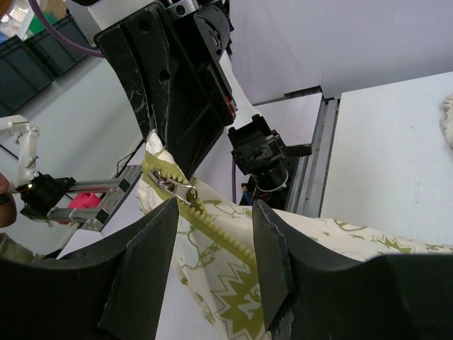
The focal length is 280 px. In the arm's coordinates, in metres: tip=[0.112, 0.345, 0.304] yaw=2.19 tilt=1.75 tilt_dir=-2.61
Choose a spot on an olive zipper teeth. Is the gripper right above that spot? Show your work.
Olive zipper teeth: at (226, 237)
Spot straight below the gripper: (228, 225)
Gap right in the picture ≈ -0.003 m
Gap up in the picture ≈ -0.005 m
Picture right, in the arm's axes = (cos(yaw), sin(yaw)) = (cos(2.19), sin(2.19)) = (-0.580, 0.814)
Picture up, in the arm's axes = (-sin(yaw), cos(yaw)) = (-0.814, -0.580)
Move = gap right × picture right + gap up × picture up = -0.003 × (-0.580, 0.814) + (-0.005) × (-0.814, -0.580) = (0.006, 0.000) m
Goal = tip + move = (0.112, 0.345) + (0.006, 0.000) = (0.118, 0.345) m
Length of the move = √(0.006² + 0.000²) = 0.006 m
Lined up (within 0.02 m)? 0.006 < 0.02, so yes
